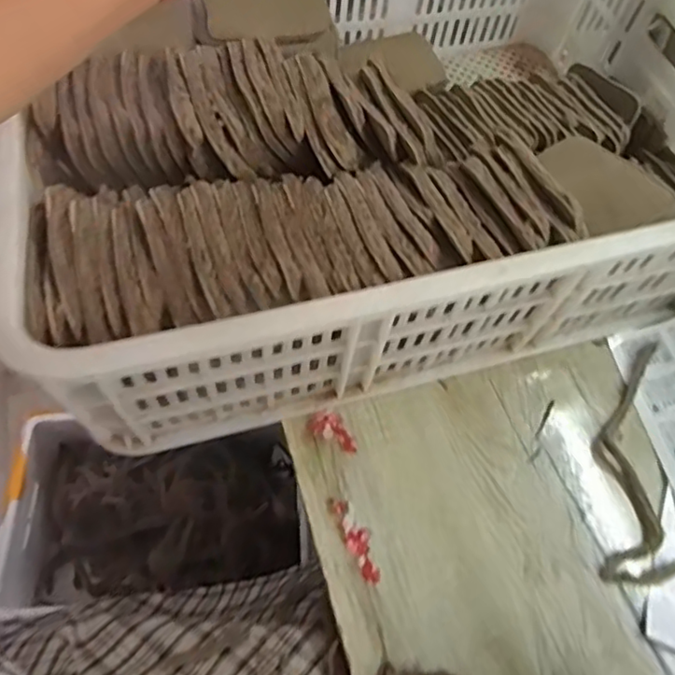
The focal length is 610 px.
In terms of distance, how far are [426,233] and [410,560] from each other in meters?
0.256

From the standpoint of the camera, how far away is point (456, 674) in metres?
0.475

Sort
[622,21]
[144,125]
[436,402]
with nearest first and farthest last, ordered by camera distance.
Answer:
1. [144,125]
2. [436,402]
3. [622,21]

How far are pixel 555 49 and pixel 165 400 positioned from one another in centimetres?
65.2

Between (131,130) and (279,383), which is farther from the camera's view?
(279,383)

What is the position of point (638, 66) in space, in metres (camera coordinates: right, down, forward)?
(0.328, -0.295, 0.620)

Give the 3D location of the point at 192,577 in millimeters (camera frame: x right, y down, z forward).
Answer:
(-168, 273, 779)

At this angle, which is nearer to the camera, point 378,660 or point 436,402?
point 378,660

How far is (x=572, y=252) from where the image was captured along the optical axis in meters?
0.395

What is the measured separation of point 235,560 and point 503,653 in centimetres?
39.8

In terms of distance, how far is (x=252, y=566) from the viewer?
2.601ft

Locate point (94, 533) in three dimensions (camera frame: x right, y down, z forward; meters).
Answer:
(-0.324, 0.254, 0.885)

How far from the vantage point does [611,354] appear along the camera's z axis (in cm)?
59.1

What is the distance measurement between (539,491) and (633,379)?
146mm

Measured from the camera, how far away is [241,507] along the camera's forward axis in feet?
2.832

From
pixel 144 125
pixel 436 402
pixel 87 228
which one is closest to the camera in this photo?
pixel 87 228

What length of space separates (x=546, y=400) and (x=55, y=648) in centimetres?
44.2

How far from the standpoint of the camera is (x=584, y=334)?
59.1cm

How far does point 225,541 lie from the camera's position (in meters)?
0.814

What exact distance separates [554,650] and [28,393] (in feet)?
3.098

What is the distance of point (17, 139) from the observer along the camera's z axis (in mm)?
400

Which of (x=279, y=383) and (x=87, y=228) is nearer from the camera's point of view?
(x=87, y=228)

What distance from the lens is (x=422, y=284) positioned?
0.377 metres
